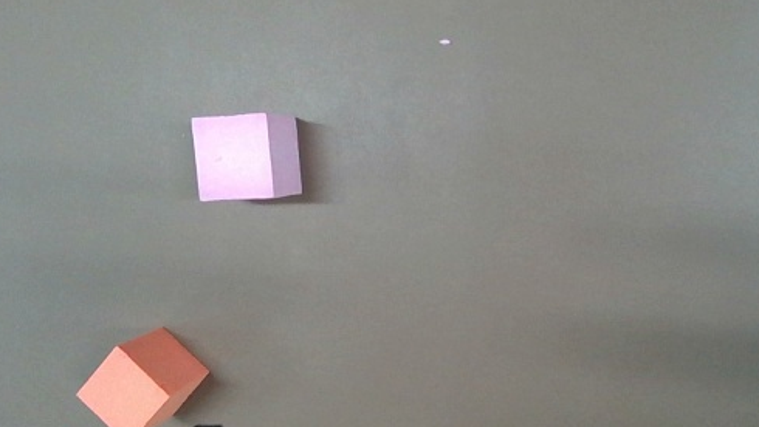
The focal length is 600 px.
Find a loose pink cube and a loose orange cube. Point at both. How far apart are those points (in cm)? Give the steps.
Loose pink cube: pixel (247, 157), depth ≈ 44.3 cm
Loose orange cube: pixel (143, 386), depth ≈ 47.4 cm
Difference in the image plane ≈ 20.1 cm
Depth difference = 47.4 − 44.3 = 3.1 cm
Distance = √(difference in the image plane² + depth difference²) = √(20.1² + 3.1²) = 20.3 cm
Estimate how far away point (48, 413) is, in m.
0.560
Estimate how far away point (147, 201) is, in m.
0.521
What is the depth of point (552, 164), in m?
0.470
